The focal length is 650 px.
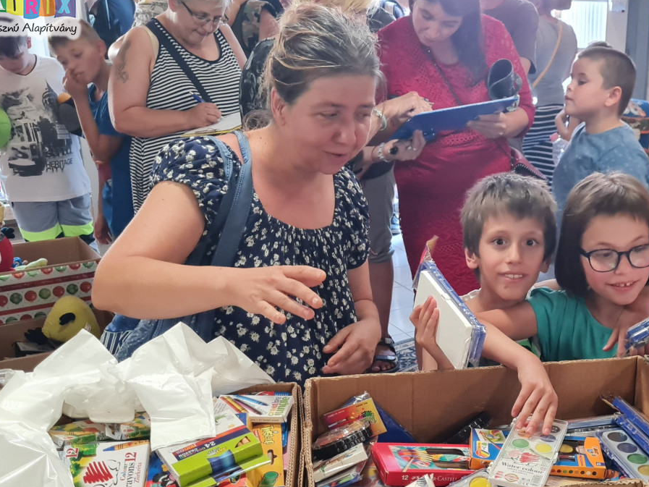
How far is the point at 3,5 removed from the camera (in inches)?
131

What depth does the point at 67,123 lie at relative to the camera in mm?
2753

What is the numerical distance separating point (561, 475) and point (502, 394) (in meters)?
0.18

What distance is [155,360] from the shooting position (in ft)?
3.25

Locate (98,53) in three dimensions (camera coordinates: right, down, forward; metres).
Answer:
(-0.89, -0.75, 2.60)

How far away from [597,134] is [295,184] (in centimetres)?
122

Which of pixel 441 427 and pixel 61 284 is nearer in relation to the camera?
pixel 441 427

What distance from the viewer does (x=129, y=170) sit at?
2.47 meters

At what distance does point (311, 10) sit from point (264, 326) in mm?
571

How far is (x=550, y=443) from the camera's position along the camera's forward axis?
3.02ft

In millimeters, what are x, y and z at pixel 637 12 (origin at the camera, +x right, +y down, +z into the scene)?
(1719, -1266, 3624)

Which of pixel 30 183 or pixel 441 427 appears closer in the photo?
pixel 441 427

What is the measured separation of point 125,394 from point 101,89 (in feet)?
6.55

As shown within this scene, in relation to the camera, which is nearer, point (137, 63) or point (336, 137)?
point (336, 137)

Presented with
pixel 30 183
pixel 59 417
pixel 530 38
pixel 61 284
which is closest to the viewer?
pixel 59 417

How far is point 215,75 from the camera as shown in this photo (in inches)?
88.8

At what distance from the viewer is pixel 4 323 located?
1.93 metres

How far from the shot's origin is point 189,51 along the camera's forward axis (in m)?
2.21

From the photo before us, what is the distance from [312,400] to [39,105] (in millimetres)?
2293

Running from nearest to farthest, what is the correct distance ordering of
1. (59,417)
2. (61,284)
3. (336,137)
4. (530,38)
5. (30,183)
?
(59,417), (336,137), (61,284), (530,38), (30,183)

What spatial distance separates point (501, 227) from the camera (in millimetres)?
1322

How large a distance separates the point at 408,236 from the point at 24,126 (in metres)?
1.71

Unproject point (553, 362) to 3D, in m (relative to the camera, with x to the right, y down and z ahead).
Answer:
(0.36, 0.19, 1.02)
